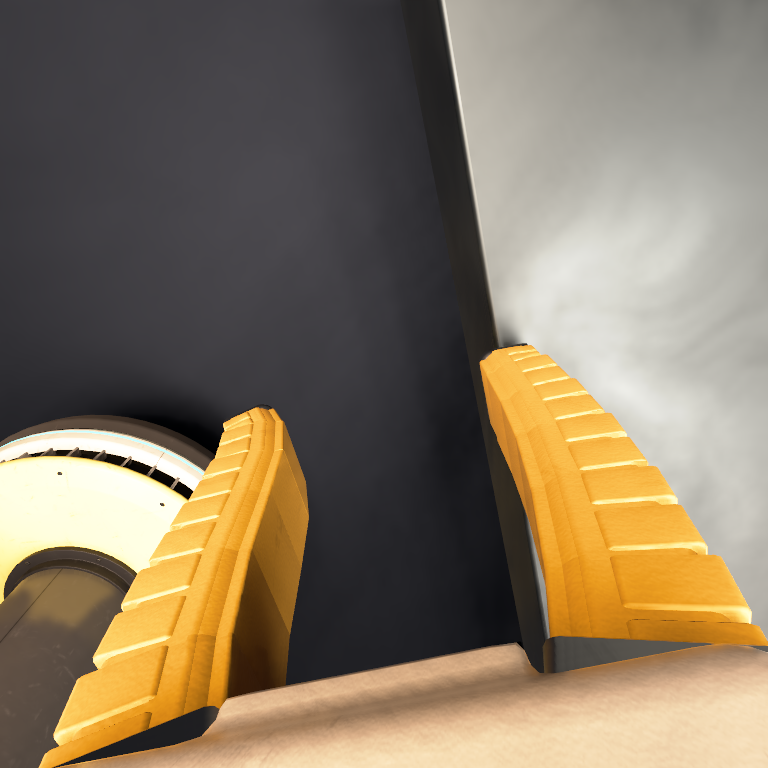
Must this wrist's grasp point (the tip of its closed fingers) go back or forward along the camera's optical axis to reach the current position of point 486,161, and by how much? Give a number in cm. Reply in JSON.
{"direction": "back", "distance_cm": 2.5}

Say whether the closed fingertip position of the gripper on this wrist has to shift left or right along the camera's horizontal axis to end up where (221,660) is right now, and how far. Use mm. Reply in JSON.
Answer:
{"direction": "left", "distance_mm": 26}

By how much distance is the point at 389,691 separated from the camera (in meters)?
0.050

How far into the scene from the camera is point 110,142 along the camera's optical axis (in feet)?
2.224

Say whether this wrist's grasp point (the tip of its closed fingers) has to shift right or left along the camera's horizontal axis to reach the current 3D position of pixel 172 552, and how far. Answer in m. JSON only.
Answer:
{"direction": "left", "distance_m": 0.044}

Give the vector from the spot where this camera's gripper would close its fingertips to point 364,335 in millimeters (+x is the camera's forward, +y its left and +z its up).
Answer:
(630, 35, 96)

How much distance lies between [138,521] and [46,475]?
123 mm

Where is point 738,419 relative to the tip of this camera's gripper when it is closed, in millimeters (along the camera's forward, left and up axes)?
(11, -139, -3)

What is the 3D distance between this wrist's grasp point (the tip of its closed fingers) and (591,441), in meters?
0.085

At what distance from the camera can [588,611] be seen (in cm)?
6.1

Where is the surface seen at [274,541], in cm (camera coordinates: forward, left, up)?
(10.7, 2.6, -3.7)

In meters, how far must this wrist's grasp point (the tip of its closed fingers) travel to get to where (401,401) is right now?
0.678

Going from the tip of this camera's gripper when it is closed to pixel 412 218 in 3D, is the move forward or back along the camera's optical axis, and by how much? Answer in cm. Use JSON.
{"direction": "forward", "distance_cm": 56.5}

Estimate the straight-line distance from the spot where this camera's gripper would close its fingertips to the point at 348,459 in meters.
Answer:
0.731

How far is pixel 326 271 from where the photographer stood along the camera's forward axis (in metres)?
0.757

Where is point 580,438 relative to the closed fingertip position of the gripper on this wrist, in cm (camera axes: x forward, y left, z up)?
(-7.1, -4.1, 0.0)

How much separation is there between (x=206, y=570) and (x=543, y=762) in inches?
2.71

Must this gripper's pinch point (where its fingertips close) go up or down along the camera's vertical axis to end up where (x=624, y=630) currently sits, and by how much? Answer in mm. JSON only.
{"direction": "down", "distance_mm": 19}

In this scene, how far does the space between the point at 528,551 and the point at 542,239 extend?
0.132 m

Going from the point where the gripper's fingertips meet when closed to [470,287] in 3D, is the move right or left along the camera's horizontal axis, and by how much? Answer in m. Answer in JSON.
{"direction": "right", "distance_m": 0.034}
